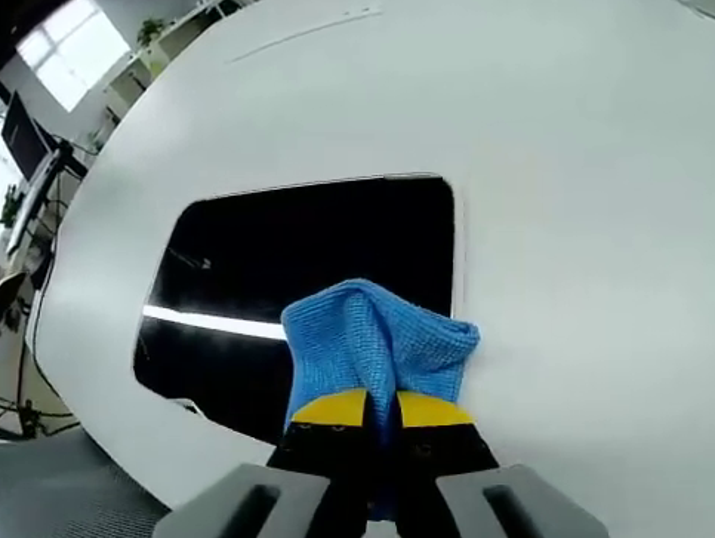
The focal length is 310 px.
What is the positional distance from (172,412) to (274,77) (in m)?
0.354

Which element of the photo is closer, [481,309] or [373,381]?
[373,381]

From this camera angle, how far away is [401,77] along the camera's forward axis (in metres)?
0.235

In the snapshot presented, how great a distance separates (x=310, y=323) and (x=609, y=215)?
0.172m

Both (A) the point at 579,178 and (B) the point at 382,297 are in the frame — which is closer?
(B) the point at 382,297

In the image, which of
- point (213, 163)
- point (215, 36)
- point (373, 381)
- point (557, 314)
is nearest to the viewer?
point (373, 381)

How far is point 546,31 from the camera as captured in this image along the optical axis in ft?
0.718

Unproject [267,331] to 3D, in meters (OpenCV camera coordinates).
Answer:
(-0.050, 0.035, 0.166)

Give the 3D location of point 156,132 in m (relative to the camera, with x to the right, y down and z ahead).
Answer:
(-0.314, -0.206, 0.375)

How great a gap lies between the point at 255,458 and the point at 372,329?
0.107 m

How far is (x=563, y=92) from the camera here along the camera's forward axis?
0.178 meters

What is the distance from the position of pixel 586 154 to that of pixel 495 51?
151mm

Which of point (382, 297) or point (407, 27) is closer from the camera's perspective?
point (382, 297)

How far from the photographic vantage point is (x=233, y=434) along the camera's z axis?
0.151 m

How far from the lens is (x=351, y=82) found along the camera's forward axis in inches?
9.99

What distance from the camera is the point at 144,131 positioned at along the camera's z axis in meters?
0.405

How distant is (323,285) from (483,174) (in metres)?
0.114

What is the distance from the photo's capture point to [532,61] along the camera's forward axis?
0.203 metres

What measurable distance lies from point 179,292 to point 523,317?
22.0cm

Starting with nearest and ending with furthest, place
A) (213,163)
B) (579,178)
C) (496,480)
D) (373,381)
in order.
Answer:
1. (496,480)
2. (373,381)
3. (579,178)
4. (213,163)

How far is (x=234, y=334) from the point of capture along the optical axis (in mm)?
172

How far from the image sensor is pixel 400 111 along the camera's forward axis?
21.5 cm

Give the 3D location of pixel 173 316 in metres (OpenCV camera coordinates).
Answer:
(-0.132, 0.035, 0.194)
